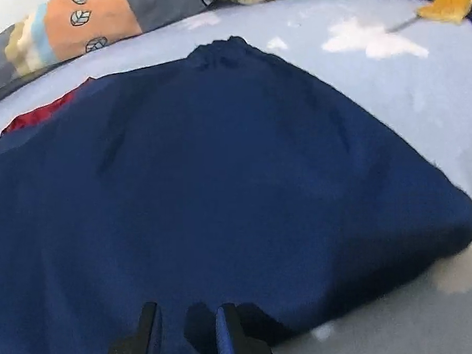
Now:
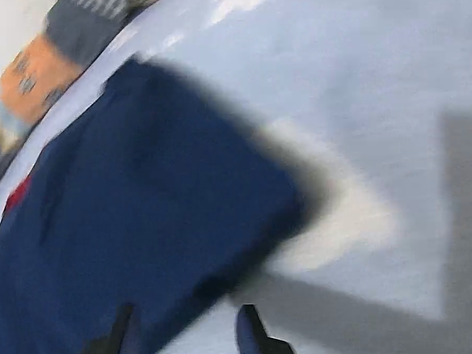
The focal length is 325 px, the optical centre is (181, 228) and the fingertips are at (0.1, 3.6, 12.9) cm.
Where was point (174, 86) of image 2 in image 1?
[311, 78]
